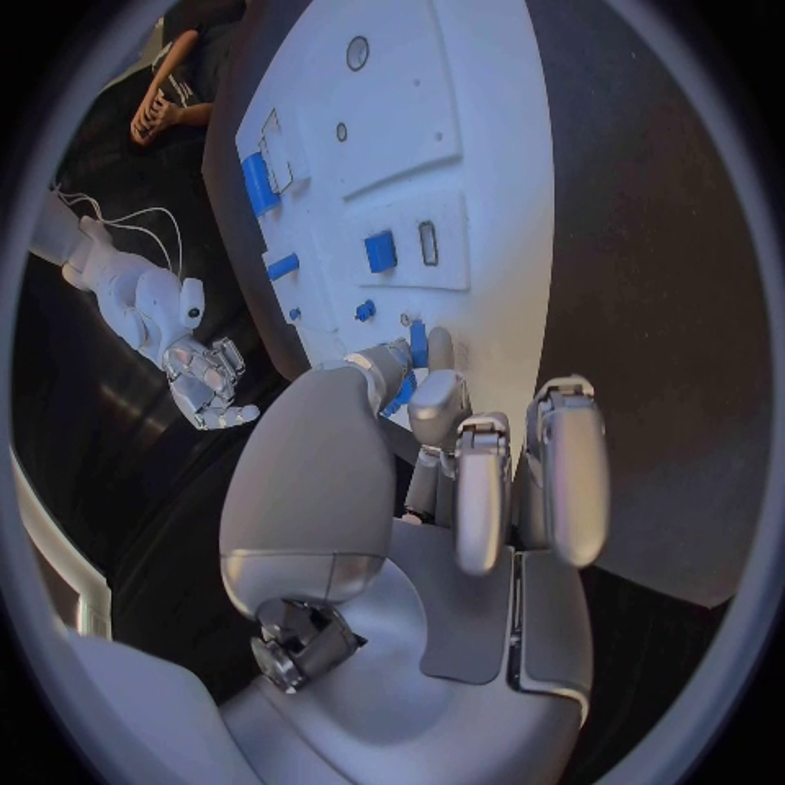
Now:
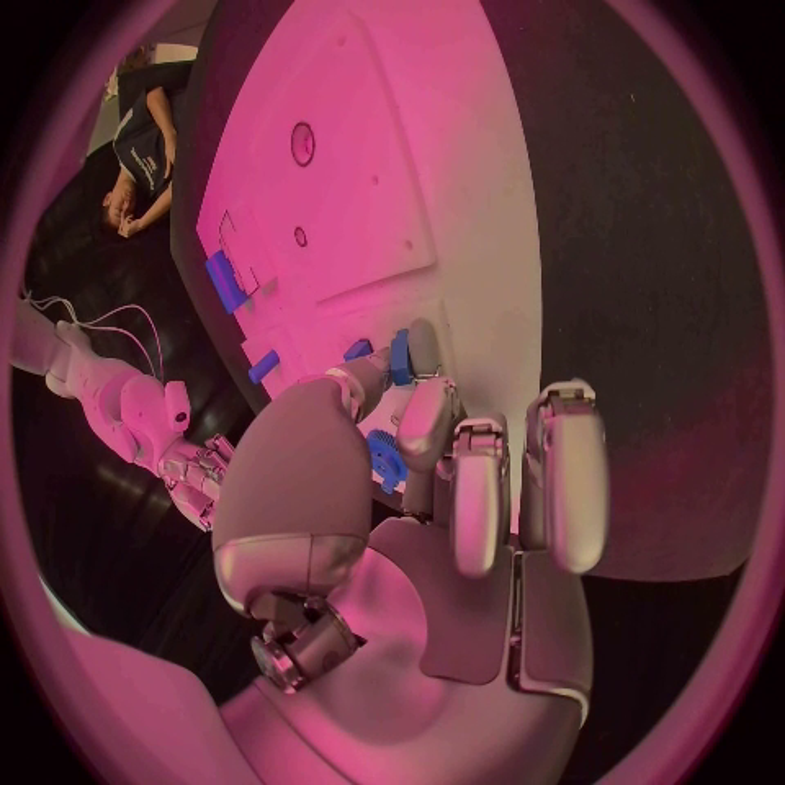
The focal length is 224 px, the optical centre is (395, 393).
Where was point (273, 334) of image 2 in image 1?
[297, 239]
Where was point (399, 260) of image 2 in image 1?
[430, 150]
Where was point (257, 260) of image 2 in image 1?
[294, 158]
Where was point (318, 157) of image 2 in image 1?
[369, 64]
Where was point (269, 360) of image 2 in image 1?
[288, 262]
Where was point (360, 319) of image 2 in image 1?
[385, 213]
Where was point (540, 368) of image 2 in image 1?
[553, 272]
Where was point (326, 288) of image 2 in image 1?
[357, 180]
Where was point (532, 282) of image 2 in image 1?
[548, 182]
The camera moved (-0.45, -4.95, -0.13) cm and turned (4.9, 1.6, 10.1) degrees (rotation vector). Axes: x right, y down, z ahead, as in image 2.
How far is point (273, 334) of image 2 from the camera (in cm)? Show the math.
Match in image 1: (297, 239)
Lens distortion: too large to triangulate
Estimated depth: about 22.5 cm
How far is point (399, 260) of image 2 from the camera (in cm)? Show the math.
Match in image 1: (430, 150)
Lens distortion: too large to triangulate
Estimated depth: about 11.0 cm
